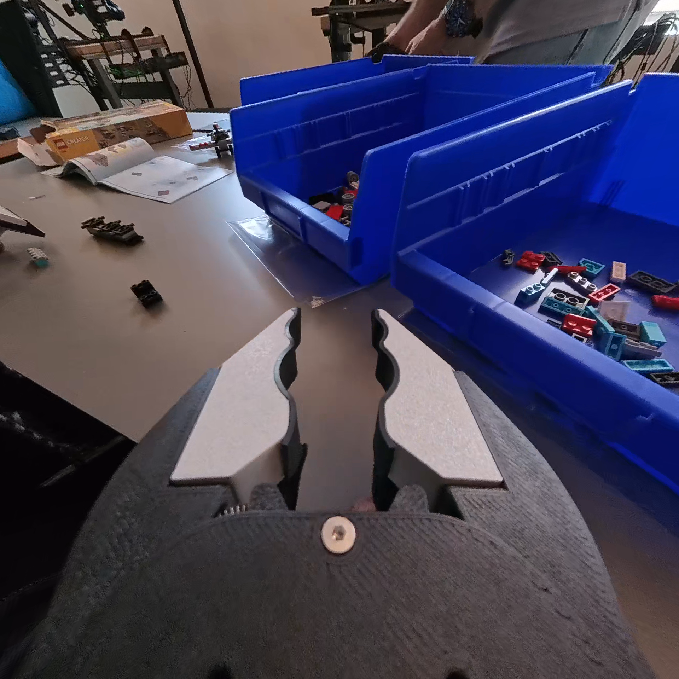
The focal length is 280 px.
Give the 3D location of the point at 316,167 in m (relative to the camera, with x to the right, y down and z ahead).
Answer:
(-0.028, -0.210, 0.349)

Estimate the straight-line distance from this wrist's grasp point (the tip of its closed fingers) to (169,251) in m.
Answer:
0.26

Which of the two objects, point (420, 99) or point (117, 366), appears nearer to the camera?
point (117, 366)

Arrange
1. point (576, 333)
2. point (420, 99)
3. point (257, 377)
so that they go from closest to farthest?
1. point (257, 377)
2. point (576, 333)
3. point (420, 99)

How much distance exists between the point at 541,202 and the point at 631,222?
11.2 centimetres

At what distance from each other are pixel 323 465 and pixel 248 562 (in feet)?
0.35

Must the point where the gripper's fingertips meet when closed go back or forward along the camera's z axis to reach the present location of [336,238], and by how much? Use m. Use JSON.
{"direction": "forward", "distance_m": 0.050}

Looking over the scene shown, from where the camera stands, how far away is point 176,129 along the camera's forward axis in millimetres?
638

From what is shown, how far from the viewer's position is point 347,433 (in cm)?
16.1

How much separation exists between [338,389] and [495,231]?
18.2 cm

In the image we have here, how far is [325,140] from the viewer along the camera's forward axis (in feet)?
1.12

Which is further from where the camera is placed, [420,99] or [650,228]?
[420,99]

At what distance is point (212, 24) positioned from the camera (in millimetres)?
2405

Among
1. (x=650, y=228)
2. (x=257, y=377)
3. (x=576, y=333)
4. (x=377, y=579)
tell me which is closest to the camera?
(x=377, y=579)

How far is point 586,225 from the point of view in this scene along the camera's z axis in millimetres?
279

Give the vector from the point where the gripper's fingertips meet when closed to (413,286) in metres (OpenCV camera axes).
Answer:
(0.049, -0.020, 0.030)

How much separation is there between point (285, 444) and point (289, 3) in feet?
10.79

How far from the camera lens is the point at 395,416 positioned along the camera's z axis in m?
0.08

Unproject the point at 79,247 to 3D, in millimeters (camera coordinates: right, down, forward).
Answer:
(-304, -108, 333)

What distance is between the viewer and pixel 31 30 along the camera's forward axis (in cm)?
105.3

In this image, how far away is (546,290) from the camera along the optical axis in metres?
0.22

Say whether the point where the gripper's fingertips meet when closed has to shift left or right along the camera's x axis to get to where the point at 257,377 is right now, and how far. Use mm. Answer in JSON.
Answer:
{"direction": "left", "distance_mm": 25}

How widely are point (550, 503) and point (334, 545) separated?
1.81 inches

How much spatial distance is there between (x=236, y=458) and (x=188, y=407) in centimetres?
2.4

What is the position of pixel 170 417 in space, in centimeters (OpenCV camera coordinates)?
(-4.5, 2.1, 7.6)

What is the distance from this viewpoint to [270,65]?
2452 millimetres
